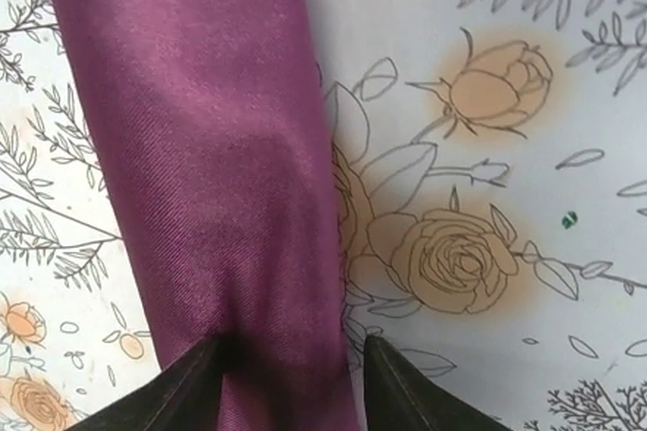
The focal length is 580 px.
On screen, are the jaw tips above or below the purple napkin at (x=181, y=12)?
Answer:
Below
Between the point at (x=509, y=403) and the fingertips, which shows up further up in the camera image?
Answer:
The fingertips
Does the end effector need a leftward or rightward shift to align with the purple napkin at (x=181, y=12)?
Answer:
Left
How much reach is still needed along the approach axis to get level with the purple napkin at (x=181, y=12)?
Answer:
Roughly 3.1 centimeters
